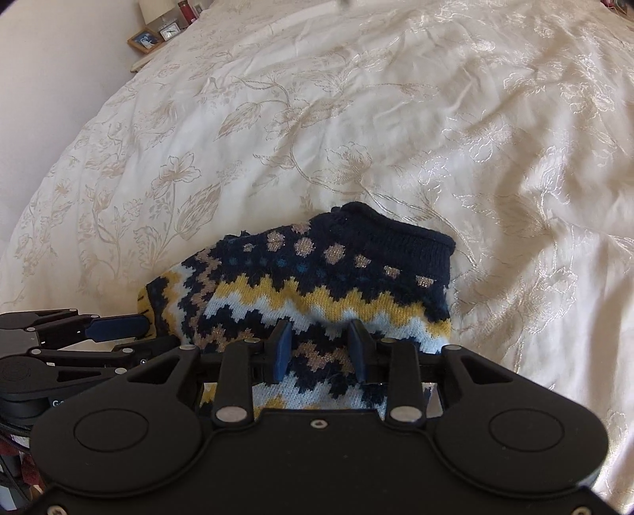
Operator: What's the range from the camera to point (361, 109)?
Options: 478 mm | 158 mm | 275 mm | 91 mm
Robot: 275 mm
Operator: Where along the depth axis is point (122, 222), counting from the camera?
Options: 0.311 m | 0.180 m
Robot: 0.311 m
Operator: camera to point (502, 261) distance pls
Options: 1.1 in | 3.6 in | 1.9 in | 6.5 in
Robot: 6.5 in
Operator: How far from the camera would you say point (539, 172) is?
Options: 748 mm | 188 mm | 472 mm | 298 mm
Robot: 188 mm
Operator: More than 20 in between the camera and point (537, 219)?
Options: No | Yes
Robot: No
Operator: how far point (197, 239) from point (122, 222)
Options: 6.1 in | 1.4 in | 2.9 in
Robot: 6.1 in
